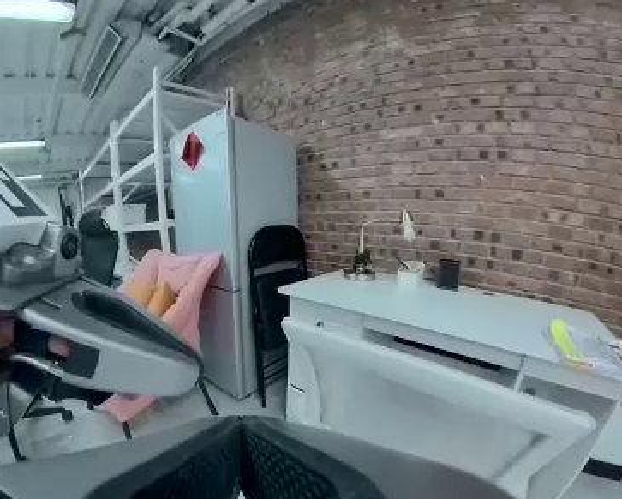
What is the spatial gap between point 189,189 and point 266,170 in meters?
0.415

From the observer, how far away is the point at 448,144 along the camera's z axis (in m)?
1.159

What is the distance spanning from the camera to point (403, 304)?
0.905 metres

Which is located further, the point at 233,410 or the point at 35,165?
the point at 35,165

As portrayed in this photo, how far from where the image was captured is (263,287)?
1.245 m

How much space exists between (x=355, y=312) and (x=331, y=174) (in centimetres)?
89.3

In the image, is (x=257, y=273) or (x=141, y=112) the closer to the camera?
(x=257, y=273)

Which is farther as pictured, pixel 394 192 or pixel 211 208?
pixel 394 192

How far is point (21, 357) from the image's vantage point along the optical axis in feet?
0.216

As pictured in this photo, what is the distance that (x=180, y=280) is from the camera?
1.133 m

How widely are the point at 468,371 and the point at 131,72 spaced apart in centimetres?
343.4

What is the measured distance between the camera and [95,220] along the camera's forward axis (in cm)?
132.4

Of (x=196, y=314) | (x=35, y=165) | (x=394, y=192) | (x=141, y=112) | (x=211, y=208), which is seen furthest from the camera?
(x=35, y=165)

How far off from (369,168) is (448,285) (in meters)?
0.689

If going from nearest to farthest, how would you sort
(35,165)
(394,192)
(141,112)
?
(394,192)
(141,112)
(35,165)

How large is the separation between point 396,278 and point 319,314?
48.2 centimetres

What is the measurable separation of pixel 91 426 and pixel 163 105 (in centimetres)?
204.6

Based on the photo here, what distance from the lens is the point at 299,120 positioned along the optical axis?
1584 mm

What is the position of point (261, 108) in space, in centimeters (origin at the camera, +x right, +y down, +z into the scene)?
(-30.7, -99.5, 173.5)

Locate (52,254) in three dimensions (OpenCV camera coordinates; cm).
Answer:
(-15.2, -0.3, 10.8)

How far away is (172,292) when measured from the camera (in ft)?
3.628

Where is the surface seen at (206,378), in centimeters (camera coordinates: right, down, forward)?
(-61.7, 78.5, 136.5)

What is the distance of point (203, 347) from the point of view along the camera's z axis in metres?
1.328
